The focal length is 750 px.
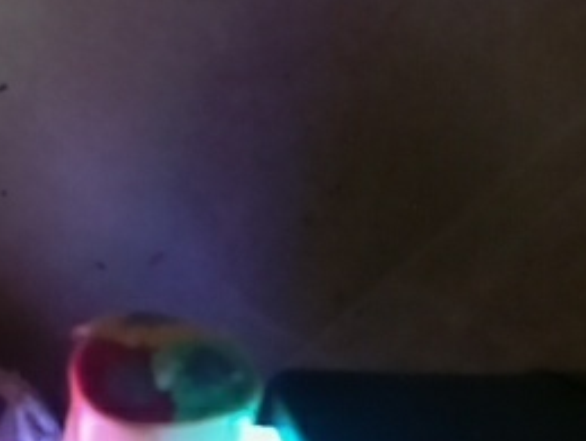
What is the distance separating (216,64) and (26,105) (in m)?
0.02

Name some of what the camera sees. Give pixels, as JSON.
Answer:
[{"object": "multicolored rope", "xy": [150, 419]}]

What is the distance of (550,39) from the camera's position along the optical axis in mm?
73

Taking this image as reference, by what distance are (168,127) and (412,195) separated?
24mm

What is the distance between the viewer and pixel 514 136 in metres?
0.07

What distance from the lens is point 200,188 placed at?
0.229ft

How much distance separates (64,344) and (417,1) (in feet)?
0.15

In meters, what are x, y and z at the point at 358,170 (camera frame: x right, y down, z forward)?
(0.006, -0.005, 0.073)

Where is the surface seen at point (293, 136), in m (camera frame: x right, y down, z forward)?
(0.000, -0.008, 0.070)

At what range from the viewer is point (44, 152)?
0.212 feet

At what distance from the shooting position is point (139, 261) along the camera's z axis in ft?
0.23

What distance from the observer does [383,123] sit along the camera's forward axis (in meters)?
0.07

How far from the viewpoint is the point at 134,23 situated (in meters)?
0.06

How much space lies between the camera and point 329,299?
0.253 feet
